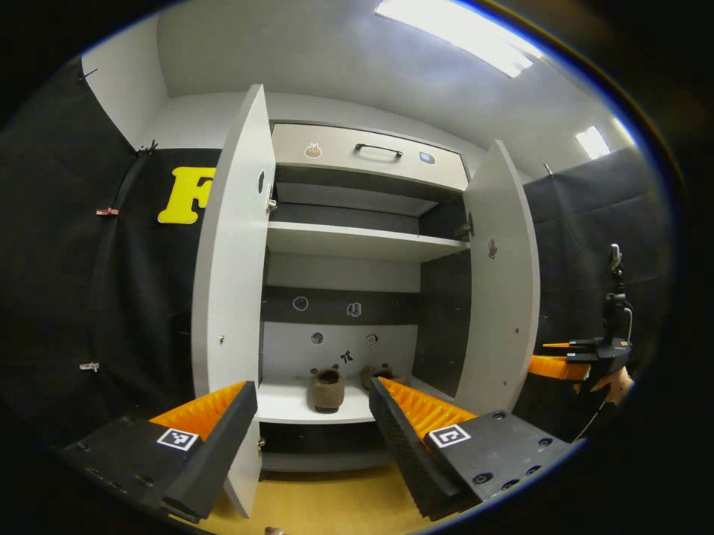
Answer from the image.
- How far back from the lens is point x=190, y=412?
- About 7.5 centimetres
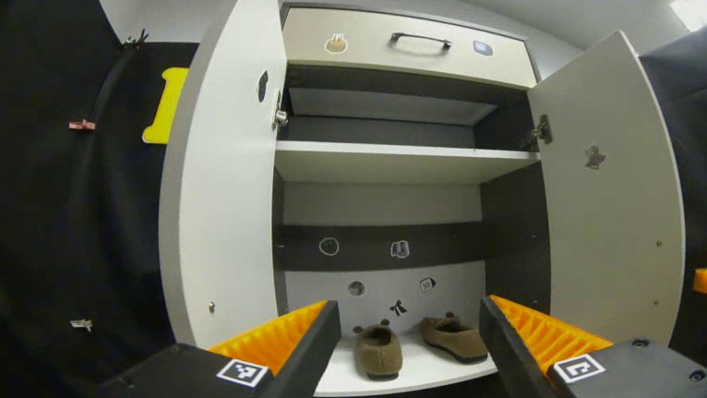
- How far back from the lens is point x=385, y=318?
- About 63.7 centimetres
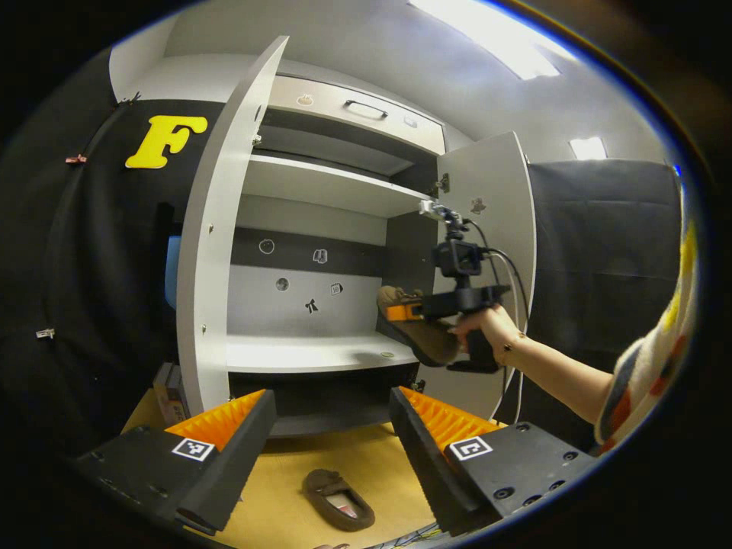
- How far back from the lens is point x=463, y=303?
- About 29.7 centimetres
